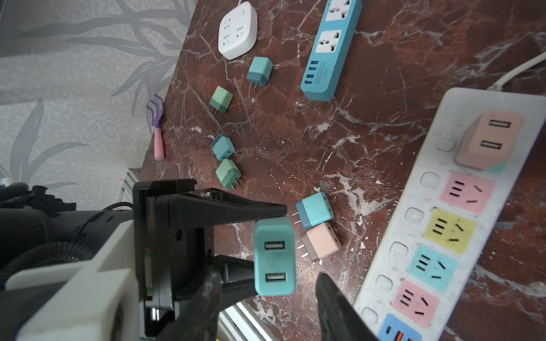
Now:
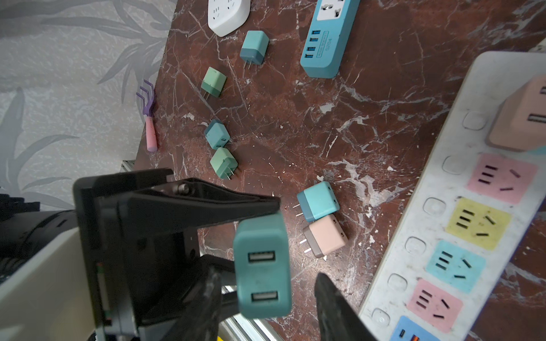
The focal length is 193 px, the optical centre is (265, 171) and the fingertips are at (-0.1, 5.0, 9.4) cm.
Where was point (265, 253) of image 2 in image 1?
[277, 242]
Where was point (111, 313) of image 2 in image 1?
[152, 289]
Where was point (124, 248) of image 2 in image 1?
[169, 236]
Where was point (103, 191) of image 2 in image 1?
[150, 193]
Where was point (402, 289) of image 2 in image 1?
[388, 289]
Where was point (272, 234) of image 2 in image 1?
[283, 229]
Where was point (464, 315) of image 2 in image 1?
[440, 311]
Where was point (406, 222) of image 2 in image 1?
[391, 229]
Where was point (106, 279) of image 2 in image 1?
[152, 261]
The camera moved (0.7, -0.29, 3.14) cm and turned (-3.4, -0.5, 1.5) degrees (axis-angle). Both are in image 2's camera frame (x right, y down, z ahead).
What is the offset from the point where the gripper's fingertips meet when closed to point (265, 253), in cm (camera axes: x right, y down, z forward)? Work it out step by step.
Same point in image 1: (277, 242)
Lens distortion: small
With the camera's turn undone = (277, 242) rotated by (3.4, 0.5, -1.5) degrees = (280, 229)
Shift in y = 229 − 253 = -24 px
Pixels from centre = 229 − 171 = 58 px
Depth = (focal length × move down − pixels from centre × move ahead) / shift = (193 × (-0.29) − 58 × 3.14) / (-24) = (-55.97 − 182.12) / (-24) = -238.09 / (-24) = 9.9 cm
Right of the camera ≈ 0.0 cm
Down from the camera ≈ 3.9 cm
From the fingertips = (right, down, depth) − fingertips = (0.0, 3.9, 9.9) − (-0.1, 5.0, 9.4) = (0.1, -1.1, 0.5) cm
Between the fingers? maybe
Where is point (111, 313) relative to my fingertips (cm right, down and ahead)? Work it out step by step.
Same point in image 1: (152, 289)
Lens distortion: small
With the camera's turn undone = (152, 289) rotated by (3.4, 0.5, -1.5) degrees = (161, 276)
Shift in x = 161 − 111 = 50 px
Pixels from centre = 161 − 265 = -104 px
Depth = (focal length × move right − pixels from centre × move ahead) / shift = (193 × 0.7 − (-104) × 3.14) / 50 = (135.1 − (-326.56)) / 50 = 461.66 / 50 = 9.2 cm
Right of the camera ≈ -7.4 cm
Down from the camera ≈ 6.4 cm
From the fingertips = (right, down, depth) − fingertips = (-7.4, 6.4, 9.2) − (-0.1, 5.0, 9.4) = (-7.3, 1.4, -0.2) cm
Between the fingers? no
